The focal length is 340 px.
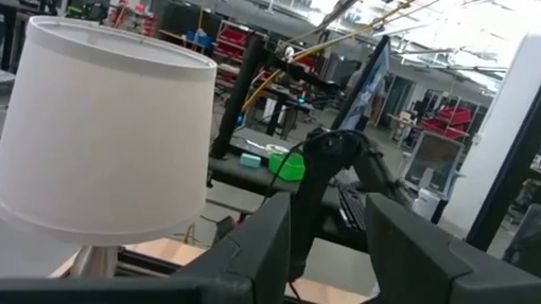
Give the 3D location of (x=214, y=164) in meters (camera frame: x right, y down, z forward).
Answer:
(-0.164, 0.038, 1.046)

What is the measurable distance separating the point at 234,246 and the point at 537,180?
18.354 ft

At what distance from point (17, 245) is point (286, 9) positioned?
4231 millimetres

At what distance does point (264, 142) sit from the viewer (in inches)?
53.46

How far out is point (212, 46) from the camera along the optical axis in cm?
507.0

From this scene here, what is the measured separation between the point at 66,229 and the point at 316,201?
16.37 inches

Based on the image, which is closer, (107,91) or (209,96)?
(107,91)

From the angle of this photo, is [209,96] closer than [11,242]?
Yes

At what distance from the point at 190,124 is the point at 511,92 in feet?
12.534

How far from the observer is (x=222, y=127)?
1.095 m

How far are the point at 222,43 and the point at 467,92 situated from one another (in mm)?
3504

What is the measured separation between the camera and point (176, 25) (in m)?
5.062

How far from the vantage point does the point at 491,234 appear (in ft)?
1.996

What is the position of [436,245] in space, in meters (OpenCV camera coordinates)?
(0.034, 0.019, 0.068)

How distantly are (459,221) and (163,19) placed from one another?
477.5 cm

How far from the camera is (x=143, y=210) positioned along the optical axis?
0.398m

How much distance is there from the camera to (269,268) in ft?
0.221

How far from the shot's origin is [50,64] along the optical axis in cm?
33.9

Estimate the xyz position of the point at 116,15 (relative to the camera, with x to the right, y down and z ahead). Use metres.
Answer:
(-2.103, -1.877, 4.832)

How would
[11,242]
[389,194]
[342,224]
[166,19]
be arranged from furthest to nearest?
[166,19]
[11,242]
[342,224]
[389,194]

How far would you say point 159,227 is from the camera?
41.3cm

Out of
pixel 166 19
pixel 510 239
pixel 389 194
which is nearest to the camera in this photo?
pixel 389 194

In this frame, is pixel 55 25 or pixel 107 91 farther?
pixel 55 25
